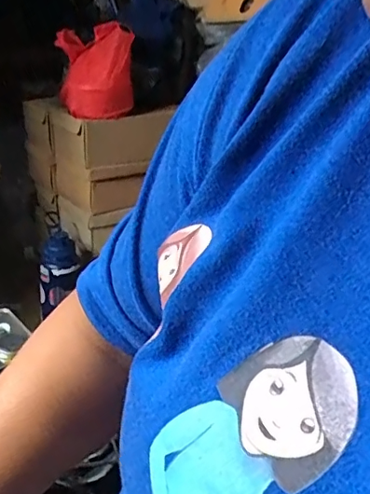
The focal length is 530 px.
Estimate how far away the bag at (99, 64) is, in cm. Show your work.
Edges: (98, 24), (98, 119)
Real size ≈ 20.3 cm
Size in the image = 119 − 24 = 95 px
Depth = focal length × real size ÷ size in the image = 530 × 20.3 ÷ 95 = 113.3 cm
